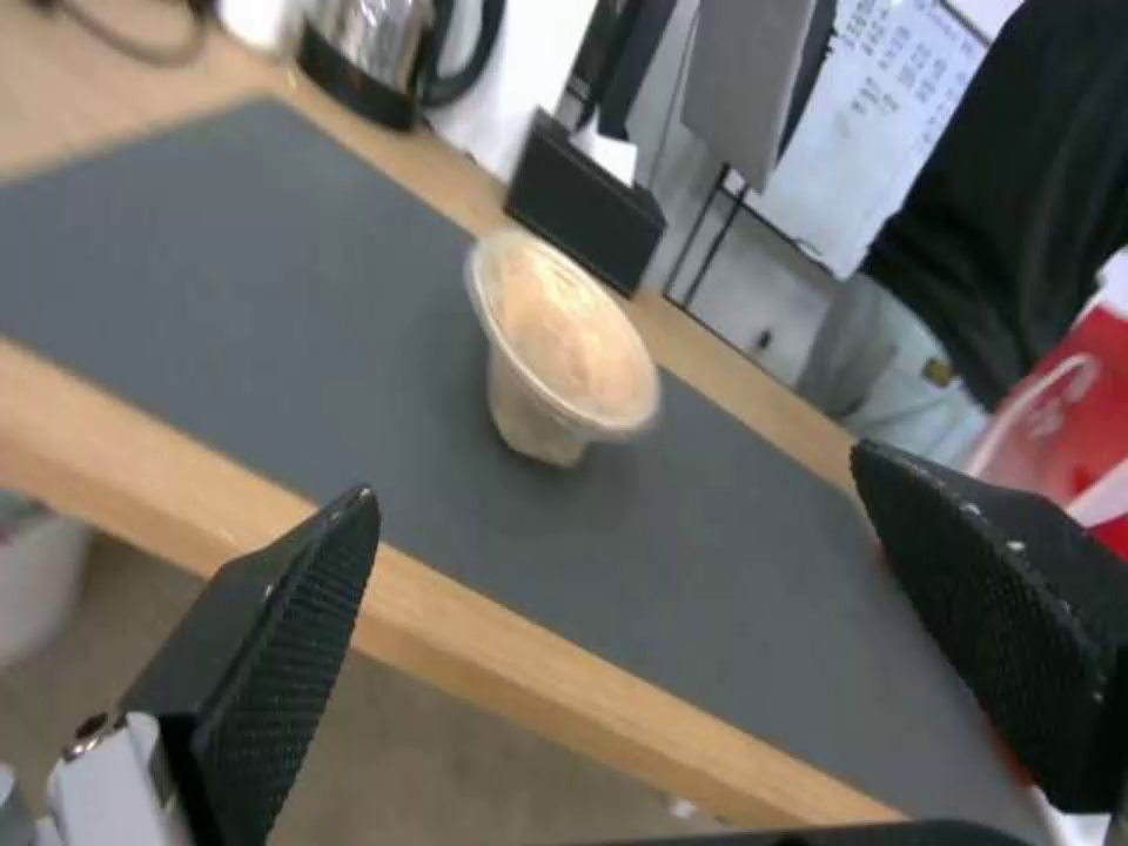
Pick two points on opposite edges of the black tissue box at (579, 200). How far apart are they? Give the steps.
Actual size ~ 19.4 cm
Edges: (520, 159), (652, 251)
Size in the image = sqrt((652 - 520)**2 + (251 - 159)**2) = 161 px
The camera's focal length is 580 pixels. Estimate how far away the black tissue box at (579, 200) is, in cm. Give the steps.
Distance from the camera = focal length * actual size / size in the image = 580 * 19.4 / 161 = 69.9 cm
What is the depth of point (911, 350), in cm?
115.3
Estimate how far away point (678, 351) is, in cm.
75.7
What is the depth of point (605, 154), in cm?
78.0
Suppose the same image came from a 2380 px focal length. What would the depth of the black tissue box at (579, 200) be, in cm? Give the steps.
Distance from the camera = focal length * actual size / size in the image = 2380 * 19.4 / 161 = 286.8 cm
